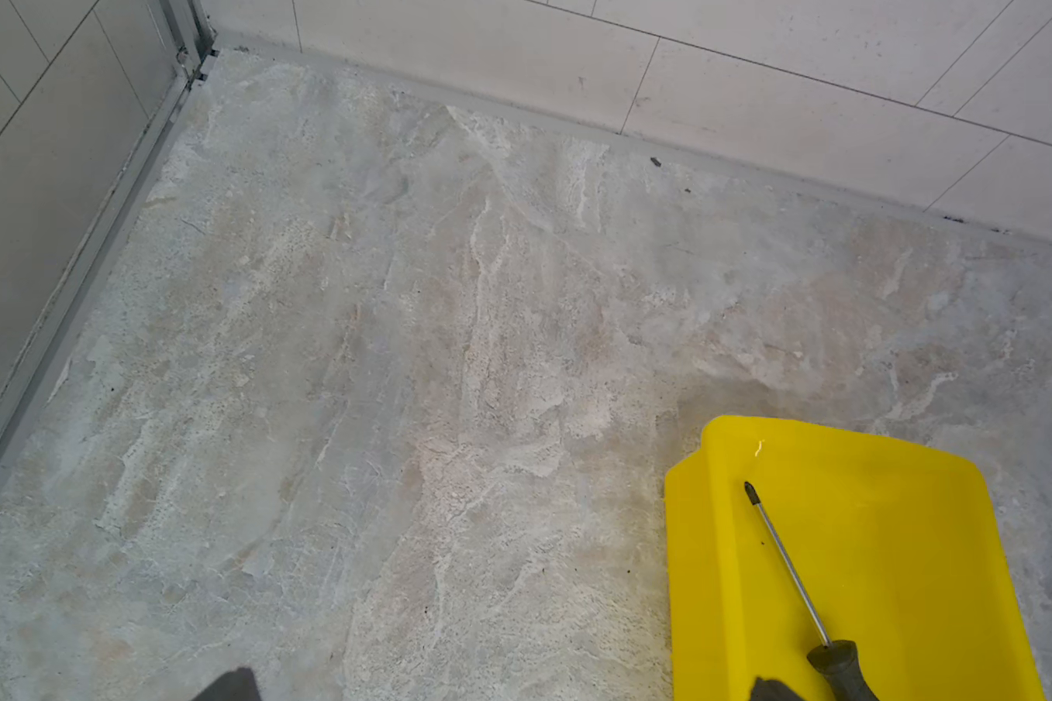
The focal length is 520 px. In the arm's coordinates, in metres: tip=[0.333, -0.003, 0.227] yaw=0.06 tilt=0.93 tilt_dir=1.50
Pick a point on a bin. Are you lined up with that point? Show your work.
Bin: pixel (912, 549)
Going straight down, the gripper lands at: (438, 666)
Offset right in the picture ≈ 0.305 m
Offset up in the picture ≈ 0.061 m
Picture right, in the arm's axes = (cos(yaw), sin(yaw)) = (cos(0.06), sin(0.06)) = (0.998, 0.060)
Picture up, in the arm's axes = (-sin(yaw), cos(yaw)) = (-0.060, 0.998)
Move = offset right × picture right + offset up × picture up = 0.305 × (0.998, 0.060) + 0.061 × (-0.060, 0.998) = (0.301, 0.079) m
Target = tip + move = (0.333, -0.003) + (0.301, 0.079) = (0.634, 0.076) m
Distance to move = √(0.301² + 0.079²) = 0.311 m
Lined up (within 0.02 m)? 0.311 ≥ 0.02, so no
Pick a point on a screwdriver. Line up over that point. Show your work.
Screwdriver: pixel (786, 561)
Going straight down, the gripper lands at: (438, 666)
Offset right in the picture ≈ 0.220 m
Offset up in the picture ≈ 0.054 m
Picture right, in the arm's axes = (cos(yaw), sin(yaw)) = (cos(0.06), sin(0.06)) = (0.998, 0.060)
Picture up, in the arm's axes = (-sin(yaw), cos(yaw)) = (-0.060, 0.998)
Move = offset right × picture right + offset up × picture up = 0.220 × (0.998, 0.060) + 0.054 × (-0.060, 0.998) = (0.216, 0.067) m
Target = tip + move = (0.333, -0.003) + (0.216, 0.067) = (0.549, 0.064) m
Distance to move = √(0.216² + 0.067²) = 0.226 m
Already lined up (within 0.02 m)? 0.226 ≥ 0.02, so no
